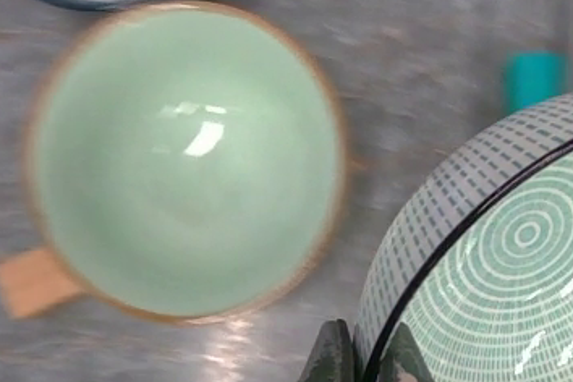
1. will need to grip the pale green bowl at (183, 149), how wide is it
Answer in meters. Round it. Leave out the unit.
0.12
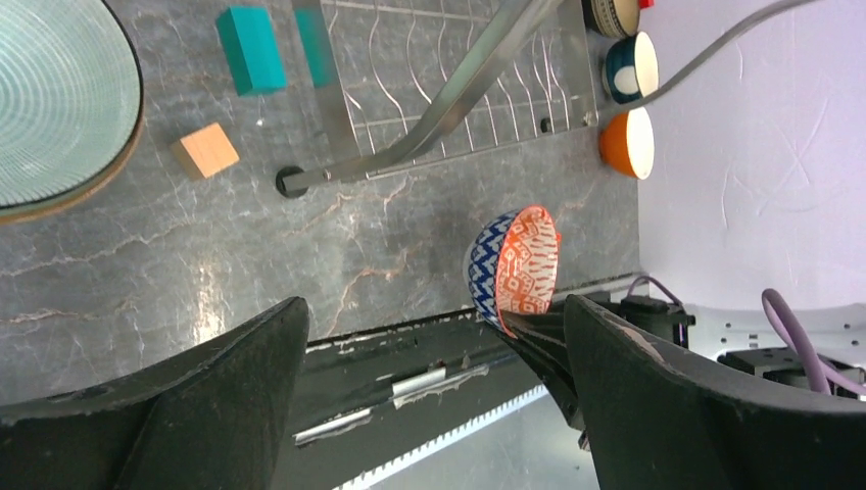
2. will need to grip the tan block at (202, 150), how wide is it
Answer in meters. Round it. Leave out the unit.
0.03
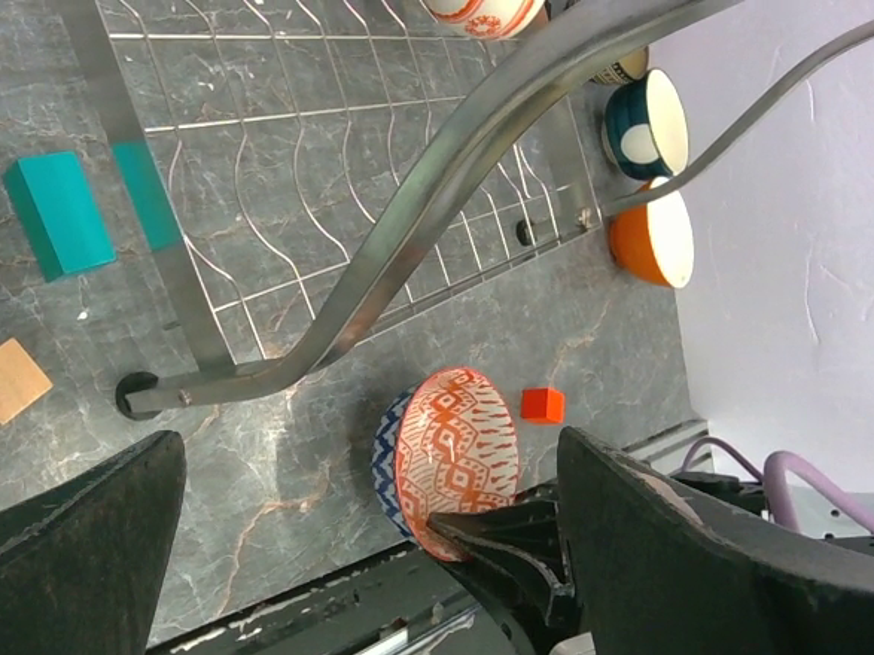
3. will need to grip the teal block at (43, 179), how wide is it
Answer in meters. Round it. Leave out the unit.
0.03
